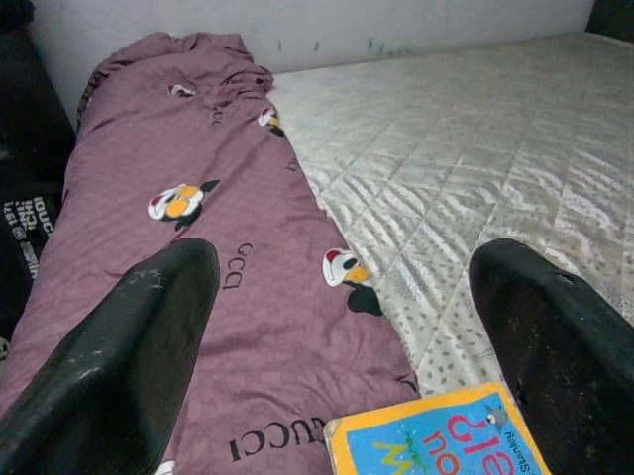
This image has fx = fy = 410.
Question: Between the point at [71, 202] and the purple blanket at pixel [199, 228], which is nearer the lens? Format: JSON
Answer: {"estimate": "purple blanket at pixel [199, 228]"}

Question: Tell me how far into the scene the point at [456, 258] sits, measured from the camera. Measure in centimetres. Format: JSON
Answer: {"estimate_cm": 56.3}

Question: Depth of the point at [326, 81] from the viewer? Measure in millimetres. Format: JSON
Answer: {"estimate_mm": 1182}

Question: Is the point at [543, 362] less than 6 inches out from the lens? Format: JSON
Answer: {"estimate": true}

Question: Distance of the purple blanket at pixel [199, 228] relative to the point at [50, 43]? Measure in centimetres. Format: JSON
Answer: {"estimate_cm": 85.7}

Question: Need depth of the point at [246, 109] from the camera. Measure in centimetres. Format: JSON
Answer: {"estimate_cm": 94.3}

